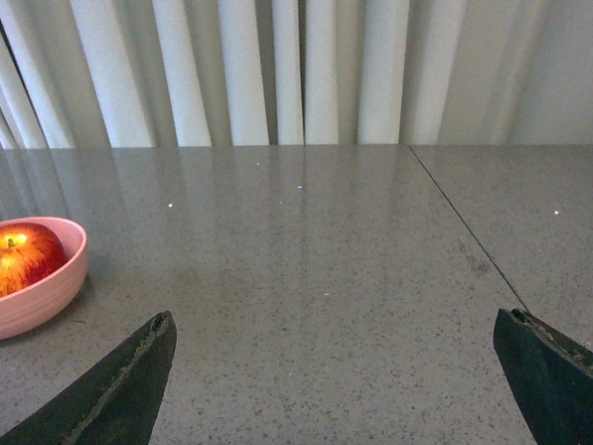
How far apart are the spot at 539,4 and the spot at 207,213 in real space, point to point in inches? 23.7
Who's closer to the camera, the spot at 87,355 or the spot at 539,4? spot at 87,355
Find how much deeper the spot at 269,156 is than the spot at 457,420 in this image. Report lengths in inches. 16.7
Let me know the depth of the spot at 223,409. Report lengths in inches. 9.6
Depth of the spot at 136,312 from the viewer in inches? 12.8
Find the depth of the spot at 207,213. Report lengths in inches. 19.1
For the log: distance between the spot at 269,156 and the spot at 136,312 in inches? 15.5
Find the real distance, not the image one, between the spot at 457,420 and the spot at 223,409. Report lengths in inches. 5.7
